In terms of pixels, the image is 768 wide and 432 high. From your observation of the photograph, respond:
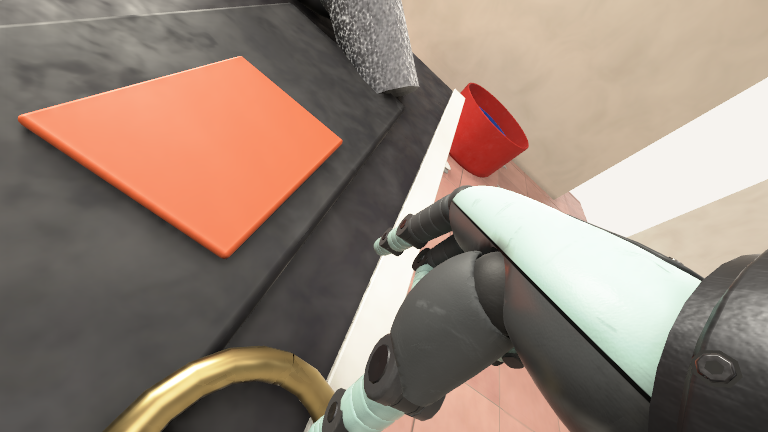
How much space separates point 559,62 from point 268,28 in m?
3.227

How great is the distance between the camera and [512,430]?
1271 mm

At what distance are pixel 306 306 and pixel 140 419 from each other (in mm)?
110

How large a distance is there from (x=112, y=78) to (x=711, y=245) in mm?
5123

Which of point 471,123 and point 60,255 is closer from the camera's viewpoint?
point 60,255

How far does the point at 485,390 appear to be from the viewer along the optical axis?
130.2 centimetres

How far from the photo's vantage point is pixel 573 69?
270.7 cm

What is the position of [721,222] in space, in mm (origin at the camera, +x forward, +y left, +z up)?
(3381, -4048, -78)

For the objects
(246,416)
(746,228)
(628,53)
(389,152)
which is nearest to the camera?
(246,416)

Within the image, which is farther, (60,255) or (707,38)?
(707,38)

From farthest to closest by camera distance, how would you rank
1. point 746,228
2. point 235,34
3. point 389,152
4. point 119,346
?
point 746,228 > point 389,152 > point 235,34 > point 119,346

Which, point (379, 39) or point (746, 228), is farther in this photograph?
point (746, 228)

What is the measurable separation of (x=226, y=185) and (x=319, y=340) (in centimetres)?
13.2

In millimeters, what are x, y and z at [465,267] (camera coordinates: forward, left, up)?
(76, -22, -14)

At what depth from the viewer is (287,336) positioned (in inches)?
7.80

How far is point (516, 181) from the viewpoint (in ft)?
10.185

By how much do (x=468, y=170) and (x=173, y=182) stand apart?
2.471m

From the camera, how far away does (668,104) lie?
265.1 cm

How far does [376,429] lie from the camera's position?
97 millimetres

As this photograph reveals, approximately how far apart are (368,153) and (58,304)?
10.84 inches

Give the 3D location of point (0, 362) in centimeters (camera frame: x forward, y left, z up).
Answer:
(11.4, 15.5, -5.9)

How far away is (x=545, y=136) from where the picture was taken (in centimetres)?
314.1

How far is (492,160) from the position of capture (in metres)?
2.364
